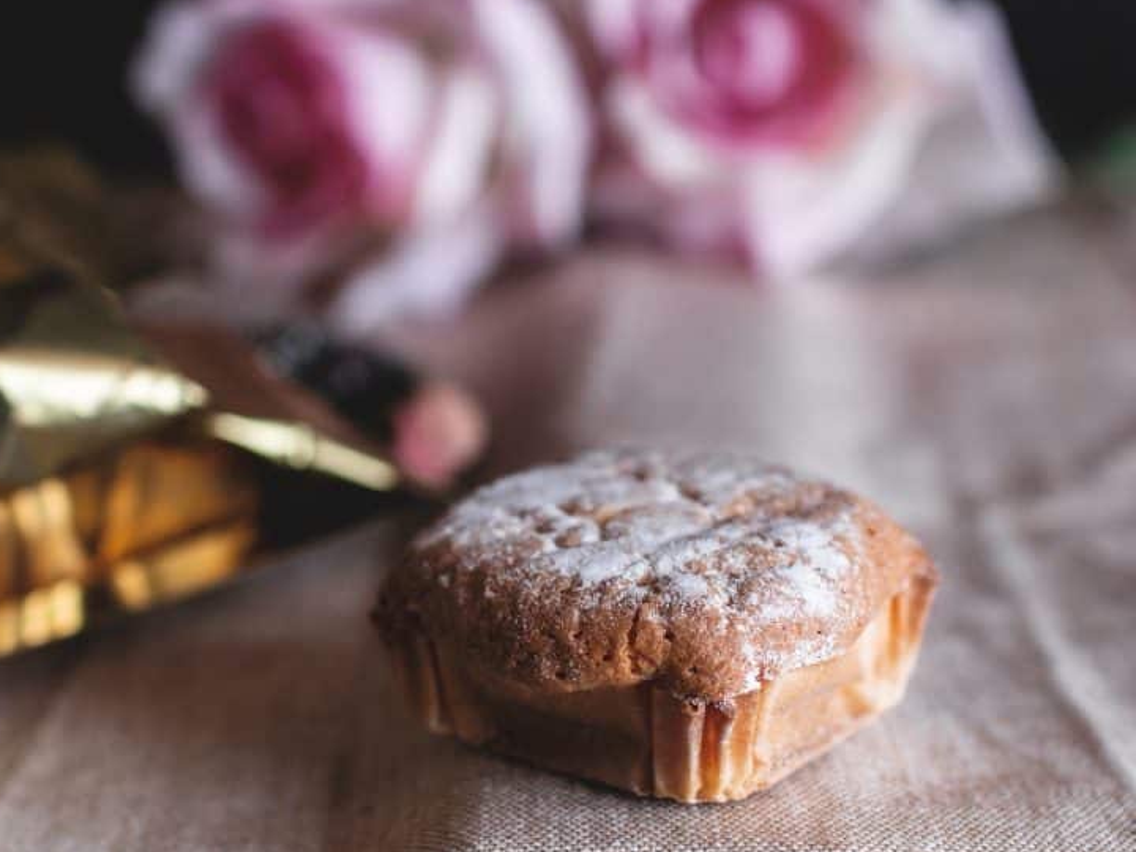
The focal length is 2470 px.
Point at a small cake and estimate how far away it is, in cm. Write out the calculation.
Pixel: (660, 617)
Opposite edges: (379, 622), (926, 612)
Span in pixels = sqrt((926 - 379)**2 + (622 - 612)**2) = 547 px
True span ~ 7.0 cm
Distance from the camera = focal length * true span / span in pixels = 2470 * 7.0 / 547 = 31.6 cm
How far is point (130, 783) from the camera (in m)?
0.344
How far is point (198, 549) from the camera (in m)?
0.384
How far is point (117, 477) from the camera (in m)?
0.376
